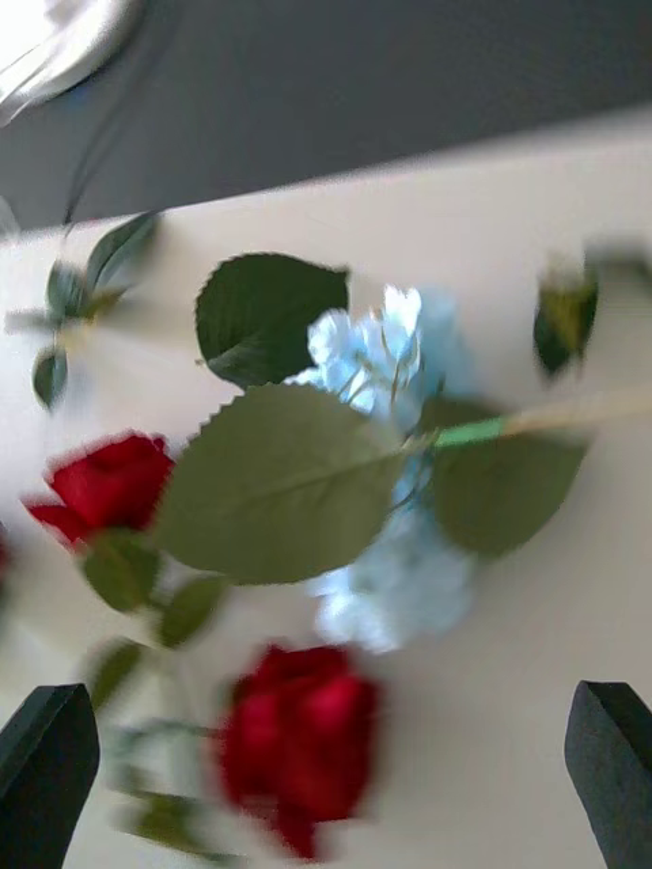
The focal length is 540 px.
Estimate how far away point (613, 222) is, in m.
0.296
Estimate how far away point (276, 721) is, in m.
0.229
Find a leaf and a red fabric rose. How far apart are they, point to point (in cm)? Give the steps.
Leaf: at (270, 484), depth ≈ 23.3 cm
Red fabric rose: at (292, 743), depth ≈ 22.6 cm
Difference in the image plane ≈ 11.1 cm
Depth difference = 23.3 − 22.6 = 0.7 cm
Total distance = √(difference in the image plane² + depth difference²) = √(11.1² + 0.7²) = 11.1 cm
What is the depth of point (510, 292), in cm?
30.5
